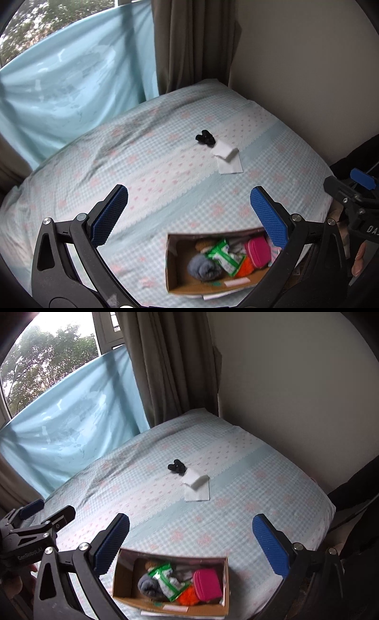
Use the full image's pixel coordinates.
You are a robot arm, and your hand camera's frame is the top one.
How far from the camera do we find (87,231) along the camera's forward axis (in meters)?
0.05

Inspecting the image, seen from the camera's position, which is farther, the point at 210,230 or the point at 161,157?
the point at 161,157

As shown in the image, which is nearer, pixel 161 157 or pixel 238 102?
pixel 161 157

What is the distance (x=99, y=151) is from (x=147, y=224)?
377 millimetres

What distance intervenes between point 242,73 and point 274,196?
2.785 ft

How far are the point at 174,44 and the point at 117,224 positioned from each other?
865 millimetres

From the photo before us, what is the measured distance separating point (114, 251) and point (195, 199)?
0.34m

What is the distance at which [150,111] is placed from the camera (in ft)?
2.23

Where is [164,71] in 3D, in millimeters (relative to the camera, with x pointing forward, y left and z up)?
(795, 153, 446)

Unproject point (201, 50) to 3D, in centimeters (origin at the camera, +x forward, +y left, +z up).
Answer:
(81.0, -7.4, 61.9)

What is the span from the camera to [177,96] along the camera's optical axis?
0.75 m

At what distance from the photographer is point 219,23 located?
699 mm

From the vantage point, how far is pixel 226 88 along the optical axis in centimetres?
89.9

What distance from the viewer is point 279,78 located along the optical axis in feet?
2.29

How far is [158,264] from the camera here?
1.058ft

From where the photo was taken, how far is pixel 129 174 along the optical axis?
52.3 cm

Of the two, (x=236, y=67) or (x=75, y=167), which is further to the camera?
(x=236, y=67)
